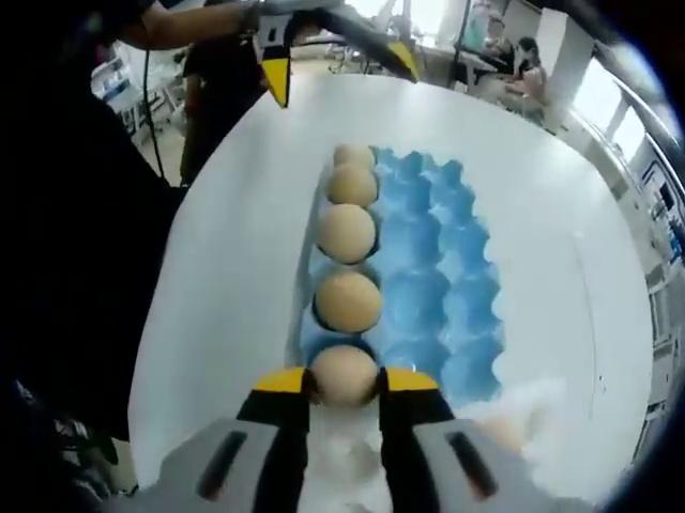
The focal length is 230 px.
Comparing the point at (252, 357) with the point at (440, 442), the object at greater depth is the point at (252, 357).
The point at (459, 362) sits 13.0 centimeters from the camera.
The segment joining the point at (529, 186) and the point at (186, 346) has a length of 48.3 centimeters.
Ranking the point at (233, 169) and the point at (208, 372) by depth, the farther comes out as the point at (233, 169).
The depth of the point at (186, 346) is 15.2 centimeters.
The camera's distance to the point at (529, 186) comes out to 25.3 centimeters.
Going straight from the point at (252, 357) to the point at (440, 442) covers 14.8 centimeters.
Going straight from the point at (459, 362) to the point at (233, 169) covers 31.6 centimeters.
